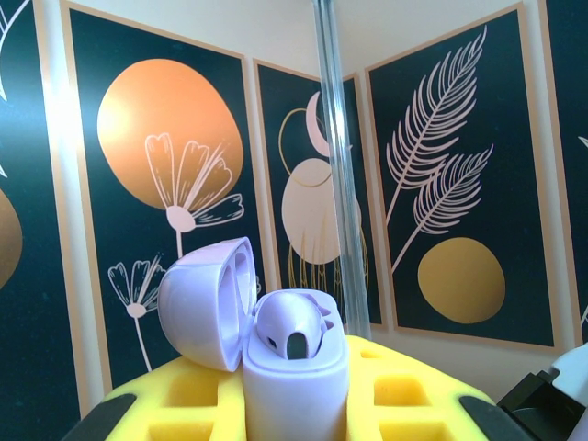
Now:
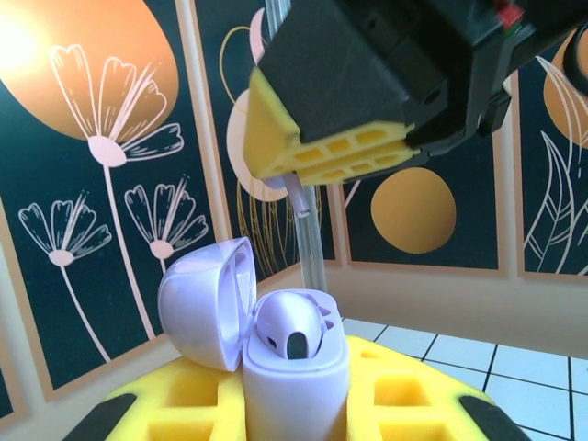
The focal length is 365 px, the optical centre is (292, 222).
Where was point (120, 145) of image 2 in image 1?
[191, 213]
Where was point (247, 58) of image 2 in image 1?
[303, 135]
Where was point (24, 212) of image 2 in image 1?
[112, 270]
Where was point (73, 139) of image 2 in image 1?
[154, 208]
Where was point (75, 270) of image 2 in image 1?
[146, 322]
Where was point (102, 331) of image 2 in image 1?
hidden
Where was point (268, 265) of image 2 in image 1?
hidden
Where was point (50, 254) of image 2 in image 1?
[127, 306]
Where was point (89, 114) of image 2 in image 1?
[169, 188]
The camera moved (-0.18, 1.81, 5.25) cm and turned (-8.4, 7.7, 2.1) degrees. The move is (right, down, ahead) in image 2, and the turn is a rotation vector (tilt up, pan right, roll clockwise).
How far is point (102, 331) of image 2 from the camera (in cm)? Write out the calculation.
Same point in image 1: hidden, so can't triangulate
Depth by eye ≈ 51.4 cm
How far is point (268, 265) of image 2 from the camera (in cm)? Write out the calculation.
Same point in image 1: hidden, so can't triangulate
Depth by eye ≈ 80.6 cm
